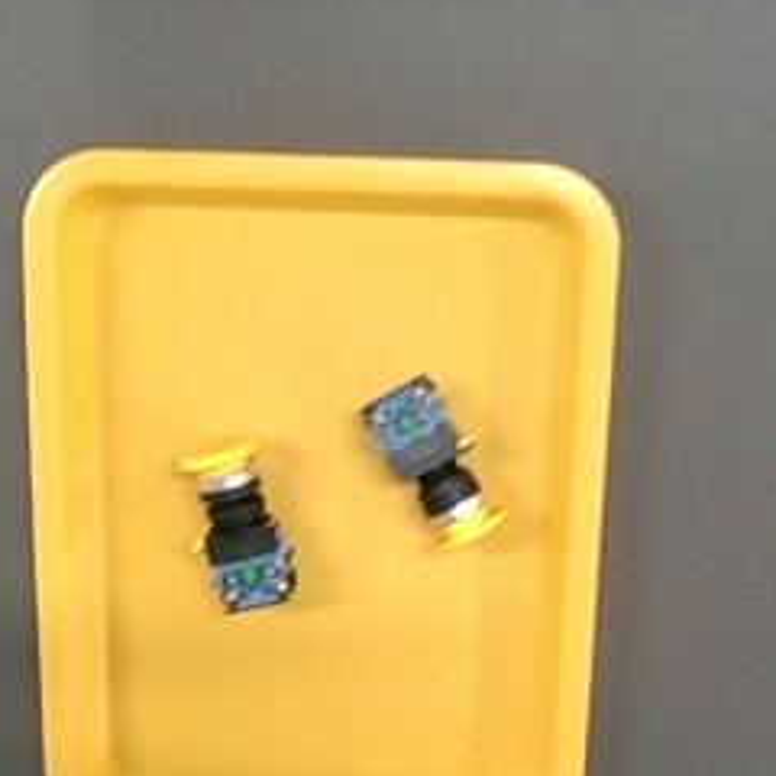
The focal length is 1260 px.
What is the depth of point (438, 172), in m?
0.544
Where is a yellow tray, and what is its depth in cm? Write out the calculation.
Pixel: (215, 299)
Endpoints: (34, 495), (599, 514)
Size in the image = sqrt((599 - 34)^2 + (514 - 495)^2) = 565 px
Real size ≈ 26.4 cm
Depth = focal length * real size / size in the image = 1260 * 26.4 / 565 = 58.9 cm
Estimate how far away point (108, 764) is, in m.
0.641
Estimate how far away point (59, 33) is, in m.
0.567
